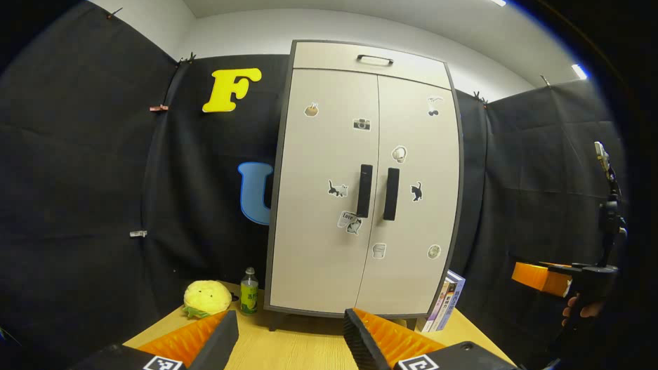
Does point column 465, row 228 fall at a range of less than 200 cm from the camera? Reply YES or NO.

YES

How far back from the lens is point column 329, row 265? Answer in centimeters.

55.7 cm

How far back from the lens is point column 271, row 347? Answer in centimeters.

46.1 cm

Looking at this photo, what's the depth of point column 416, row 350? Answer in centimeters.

7.6 cm

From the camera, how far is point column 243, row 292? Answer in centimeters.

66.8 cm

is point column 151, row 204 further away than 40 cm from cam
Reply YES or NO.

YES

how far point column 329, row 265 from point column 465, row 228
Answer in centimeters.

87.2 cm

